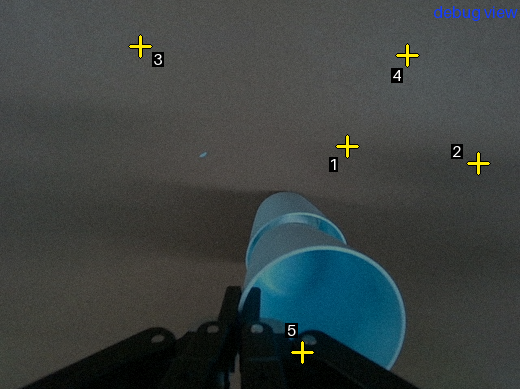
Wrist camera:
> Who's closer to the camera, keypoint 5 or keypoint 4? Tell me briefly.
That would be keypoint 5.
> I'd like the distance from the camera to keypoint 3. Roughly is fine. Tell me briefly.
26 centimeters from the camera.
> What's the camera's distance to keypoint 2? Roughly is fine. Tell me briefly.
30 centimeters from the camera.
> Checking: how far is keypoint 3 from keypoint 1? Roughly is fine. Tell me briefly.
roughly 20 centimeters
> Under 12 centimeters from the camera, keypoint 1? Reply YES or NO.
NO
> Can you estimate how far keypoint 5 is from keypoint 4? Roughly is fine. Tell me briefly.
Roughly 26 centimeters.
